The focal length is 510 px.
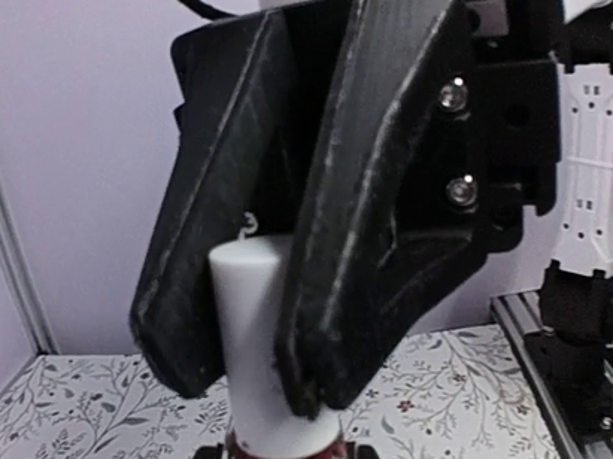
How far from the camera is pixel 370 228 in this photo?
0.065m

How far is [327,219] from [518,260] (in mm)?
713

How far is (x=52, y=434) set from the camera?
54.4 cm

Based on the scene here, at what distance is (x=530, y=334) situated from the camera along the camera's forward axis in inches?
23.70

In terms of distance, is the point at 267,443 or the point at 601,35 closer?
the point at 267,443

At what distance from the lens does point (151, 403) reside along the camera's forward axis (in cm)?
59.7

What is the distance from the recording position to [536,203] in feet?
0.384

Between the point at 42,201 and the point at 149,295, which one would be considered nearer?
the point at 149,295

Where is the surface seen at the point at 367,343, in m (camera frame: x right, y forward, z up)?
(0.009, 0.069, -0.016)

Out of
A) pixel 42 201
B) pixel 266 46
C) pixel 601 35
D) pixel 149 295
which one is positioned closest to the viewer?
pixel 149 295

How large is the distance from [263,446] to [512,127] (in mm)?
90

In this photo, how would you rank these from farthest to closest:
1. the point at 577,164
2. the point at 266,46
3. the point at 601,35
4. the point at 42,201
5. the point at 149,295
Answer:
the point at 42,201, the point at 577,164, the point at 601,35, the point at 266,46, the point at 149,295

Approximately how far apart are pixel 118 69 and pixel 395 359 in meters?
0.529

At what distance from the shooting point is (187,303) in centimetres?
6.6

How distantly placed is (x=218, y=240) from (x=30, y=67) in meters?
0.728

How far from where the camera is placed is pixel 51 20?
2.020 feet

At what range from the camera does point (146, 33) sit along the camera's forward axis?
0.615m

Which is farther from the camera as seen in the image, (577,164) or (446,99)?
(577,164)

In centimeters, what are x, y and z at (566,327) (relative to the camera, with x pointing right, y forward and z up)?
(25.7, 45.4, -9.8)

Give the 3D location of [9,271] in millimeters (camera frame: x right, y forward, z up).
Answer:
(-483, 732, -73)

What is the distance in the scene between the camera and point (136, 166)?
0.678 m

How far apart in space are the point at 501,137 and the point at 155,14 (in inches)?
23.92

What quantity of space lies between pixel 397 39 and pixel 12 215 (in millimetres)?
805
